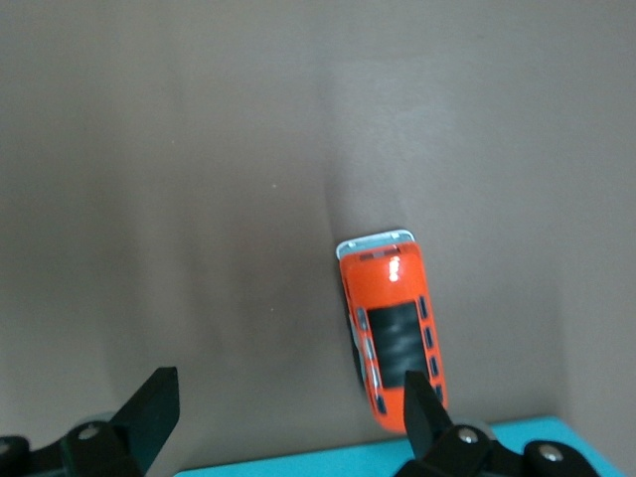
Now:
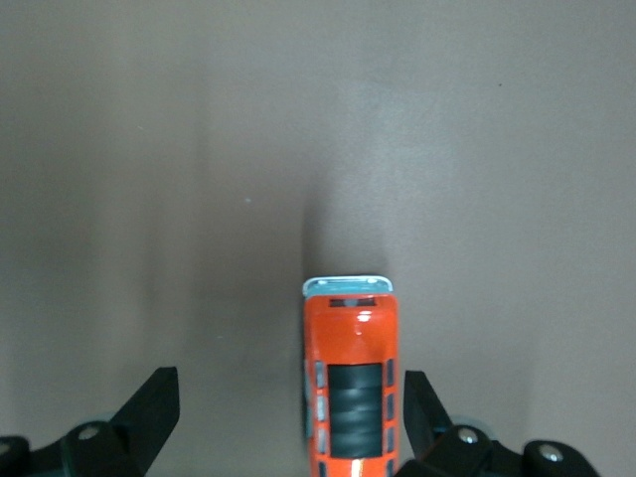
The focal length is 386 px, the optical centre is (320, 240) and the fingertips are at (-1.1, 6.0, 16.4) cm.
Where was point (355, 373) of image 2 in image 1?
[393, 312]
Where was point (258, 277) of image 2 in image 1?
[296, 250]
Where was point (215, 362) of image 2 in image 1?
[271, 331]
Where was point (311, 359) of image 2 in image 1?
[353, 309]
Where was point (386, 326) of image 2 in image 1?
[413, 268]
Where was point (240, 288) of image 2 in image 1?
[282, 263]
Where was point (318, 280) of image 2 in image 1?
[348, 243]
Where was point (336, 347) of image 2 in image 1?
[372, 293]
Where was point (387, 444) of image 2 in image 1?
[432, 370]
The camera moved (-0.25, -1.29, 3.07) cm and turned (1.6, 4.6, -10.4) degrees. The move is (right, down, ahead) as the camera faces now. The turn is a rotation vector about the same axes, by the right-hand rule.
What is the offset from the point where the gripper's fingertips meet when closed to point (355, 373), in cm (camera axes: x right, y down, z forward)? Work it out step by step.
Same point in image 1: (393, 312)
Lens distortion: small
With the camera's turn undone = (393, 312) rotated by (-1.6, -4.6, 10.4) degrees = (347, 332)
Disparity in y = 332 - 373 = -41 px
Pixels from centre = 332 - 240 = 92 px
Depth = (focal length × move down - pixels from centre × move ahead) / disparity = (386 × (-1.29) - 92 × 3.07) / (-41) = (-497.94 - 282.44) / (-41) = -780.38 / (-41) = 19.0 cm
Right of the camera = (x - centre x) × depth / focal length = (355 - 320) × 19.0 / 386 = 1.7 cm
Down from the camera = (y - centre y) × depth / focal length = (373 - 240) × 19.0 / 386 = 6.5 cm
From the fingertips = (right, down, depth) - fingertips = (1.7, 6.5, 19.0) - (-1.1, 6.0, 16.4) = (2.8, 0.5, 2.6) cm
Is that point where the fingertips would close? no
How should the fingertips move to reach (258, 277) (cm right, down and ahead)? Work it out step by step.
Same point in image 1: (296, 250)
Lens distortion: small
With the camera's turn undone = (296, 250) rotated by (-1.6, -4.6, 10.4) degrees = (262, 254)
Disparity in y = 254 - 277 = -23 px
Pixels from centre = 254 - 240 = 14 px
Depth = (focal length × move down - pixels from centre × move ahead) / disparity = (386 × (-1.29) - 14 × 3.07) / (-23) = (-497.94 - 42.98) / (-23) = -540.92 / (-23) = 23.5 cm
Right of the camera = (x - centre x) × depth / focal length = (258 - 320) × 23.5 / 386 = -3.8 cm
Down from the camera = (y - centre y) × depth / focal length = (277 - 240) × 23.5 / 386 = 2.3 cm
From the fingertips = (right, down, depth) - fingertips = (-3.8, 2.3, 23.5) - (-1.1, 6.0, 16.4) = (-2.7, -3.7, 7.1) cm
Is that point where the fingertips would close? no
